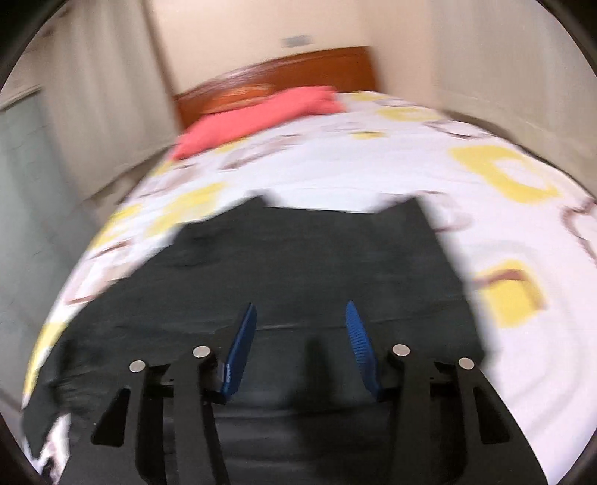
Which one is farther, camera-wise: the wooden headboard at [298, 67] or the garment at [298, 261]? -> the wooden headboard
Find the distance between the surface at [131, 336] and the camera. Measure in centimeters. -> 21.5 centimeters
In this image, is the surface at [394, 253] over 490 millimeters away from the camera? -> no
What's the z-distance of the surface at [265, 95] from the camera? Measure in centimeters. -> 95.1 centimeters
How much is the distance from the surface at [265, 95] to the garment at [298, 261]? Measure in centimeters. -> 107.2 centimeters
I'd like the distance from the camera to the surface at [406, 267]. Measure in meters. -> 0.209 meters
